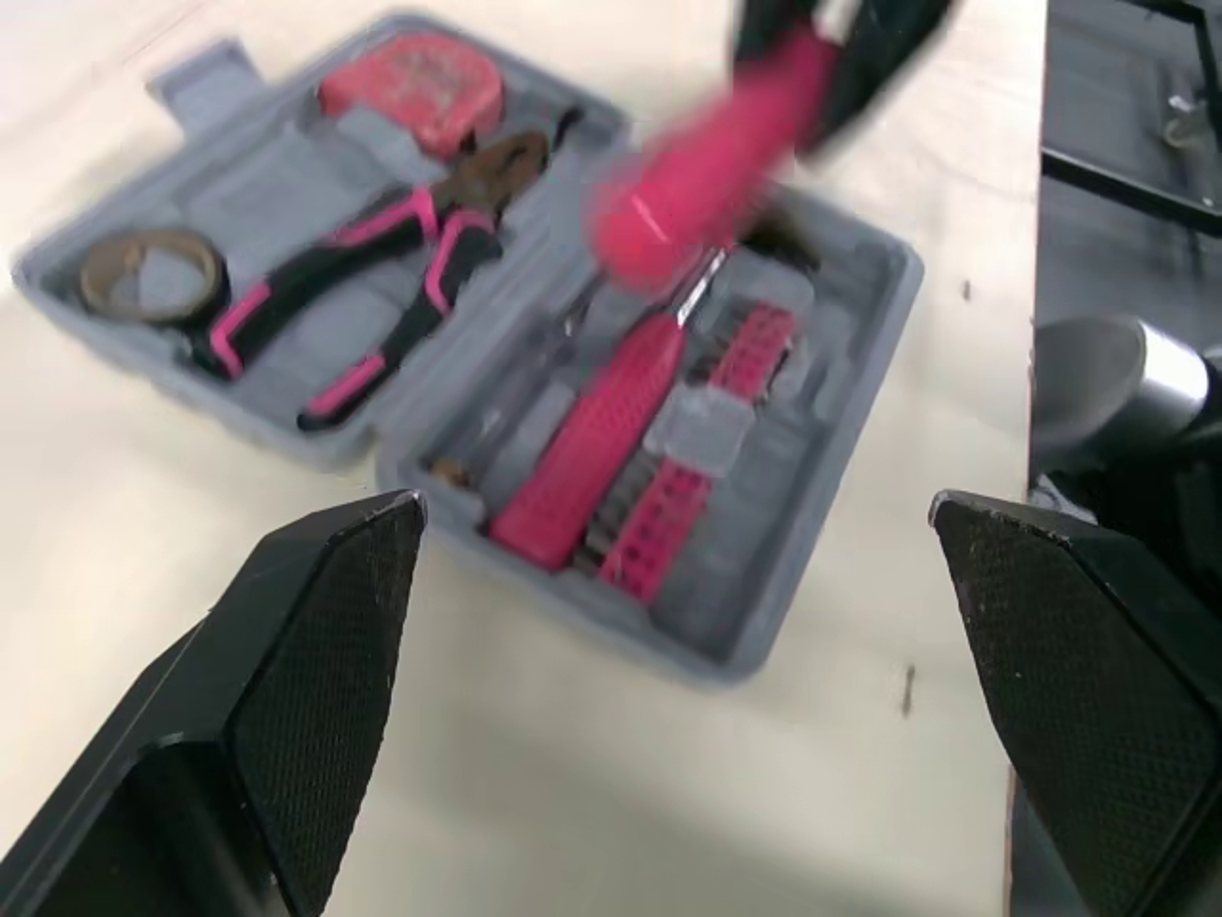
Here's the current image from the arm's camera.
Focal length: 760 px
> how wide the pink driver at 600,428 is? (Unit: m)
0.021 meters
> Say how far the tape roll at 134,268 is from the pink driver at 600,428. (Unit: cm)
15.5 centimeters
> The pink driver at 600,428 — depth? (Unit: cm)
22.1 centimeters
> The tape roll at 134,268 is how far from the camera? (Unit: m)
0.234 meters
